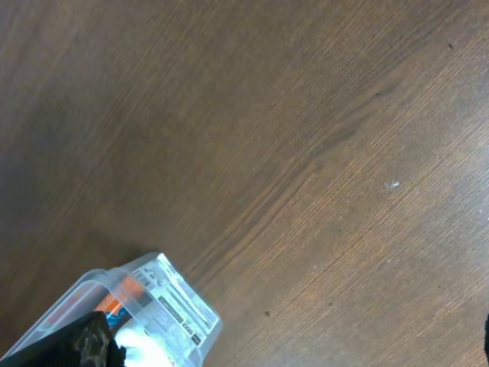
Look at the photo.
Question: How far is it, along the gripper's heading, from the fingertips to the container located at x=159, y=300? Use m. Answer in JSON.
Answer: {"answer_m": 0.193}

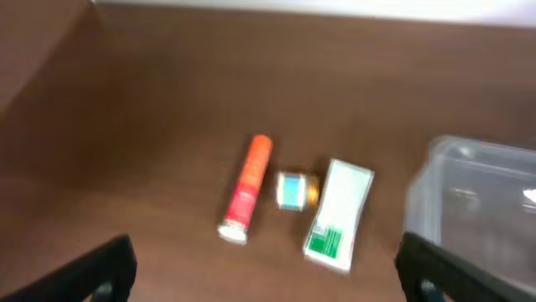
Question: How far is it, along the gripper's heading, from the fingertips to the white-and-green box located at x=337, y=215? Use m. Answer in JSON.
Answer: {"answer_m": 0.180}

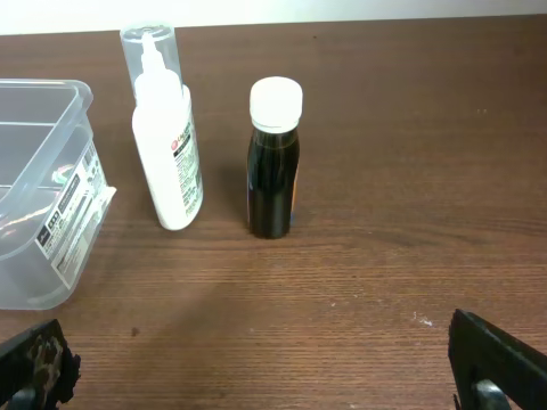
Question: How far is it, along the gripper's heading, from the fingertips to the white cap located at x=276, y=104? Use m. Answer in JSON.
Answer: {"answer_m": 0.142}

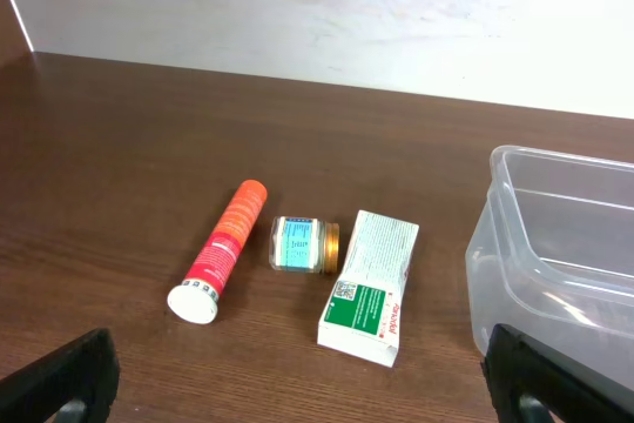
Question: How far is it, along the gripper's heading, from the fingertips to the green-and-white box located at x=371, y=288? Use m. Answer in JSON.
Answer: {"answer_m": 0.139}

